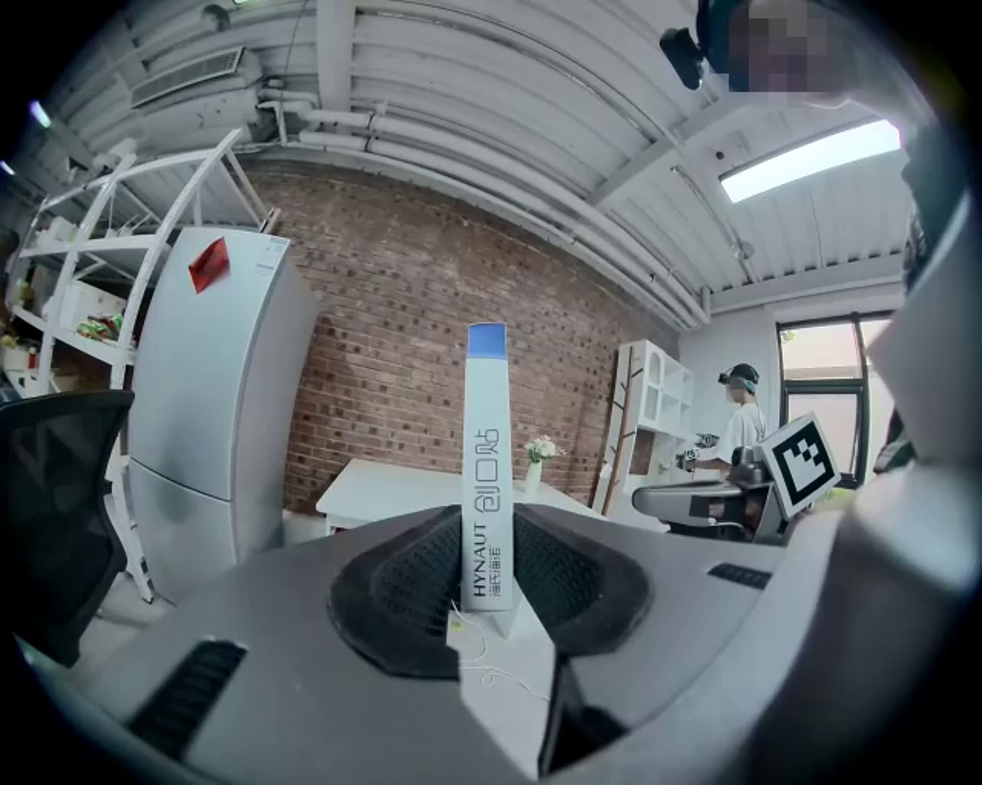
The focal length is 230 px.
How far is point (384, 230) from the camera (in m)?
1.21
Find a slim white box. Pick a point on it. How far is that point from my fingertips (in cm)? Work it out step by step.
Where the fingertips would meet: at (504, 500), depth ≈ 11.0 cm
Slim white box: at (485, 503), depth ≈ 10.3 cm
Ahead = object depth - fingertip depth = 10.3 - 11.0 = -0.7 cm
Right of the fingertips ≈ -0.9 cm
Down from the fingertips ≈ -0.2 cm
Distance = sqrt(ahead^2 + right^2 + down^2) = sqrt((-0.7)^2 + (-0.9)^2 + (-0.2)^2) = 1.2 cm
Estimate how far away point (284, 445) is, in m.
0.91
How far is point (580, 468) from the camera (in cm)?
173.5
